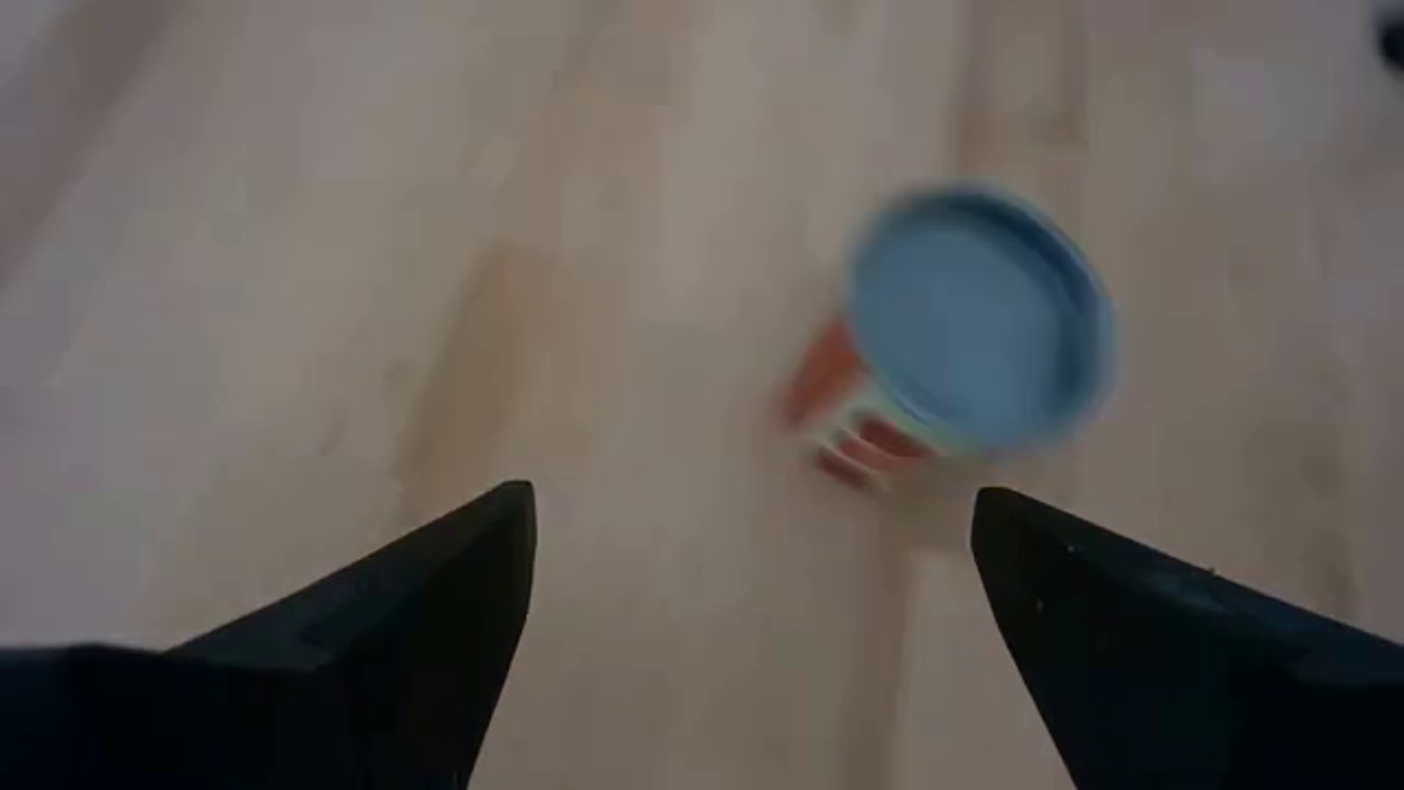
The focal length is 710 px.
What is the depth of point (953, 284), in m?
0.162
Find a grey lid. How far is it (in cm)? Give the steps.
Pixel: (977, 308)
Endpoints: (880, 218), (1077, 415)
Apparent span = √((1077 - 880)² + (415 - 218)²) = 279 px
True span ≈ 6.1 cm
Distance from the camera = focal length · true span / apparent span = 710 · 6.1 / 279 = 15.5 cm
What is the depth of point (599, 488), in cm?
19.4
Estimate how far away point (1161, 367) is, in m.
0.240
